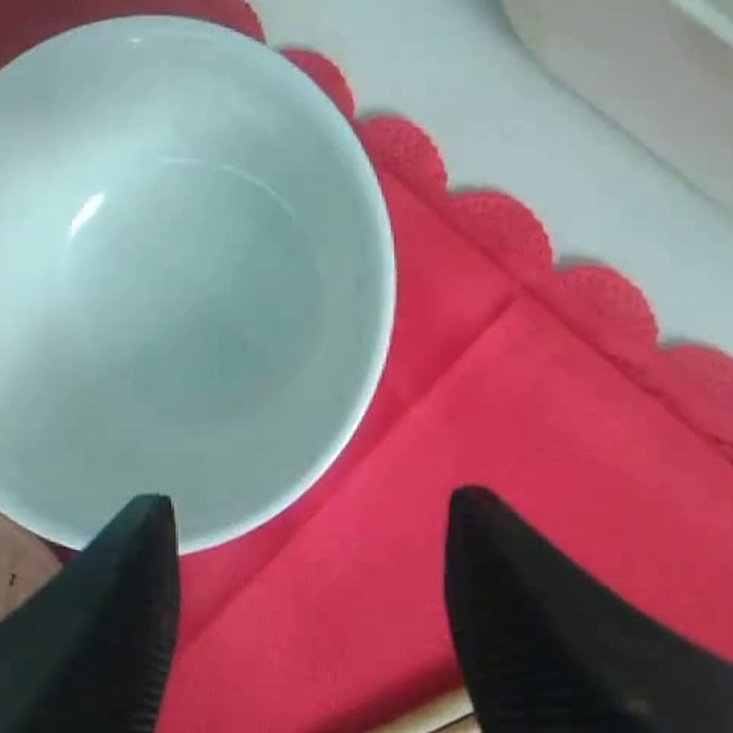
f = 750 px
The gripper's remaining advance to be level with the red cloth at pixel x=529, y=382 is 8.8 centimetres.
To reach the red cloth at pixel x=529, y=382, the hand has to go right.
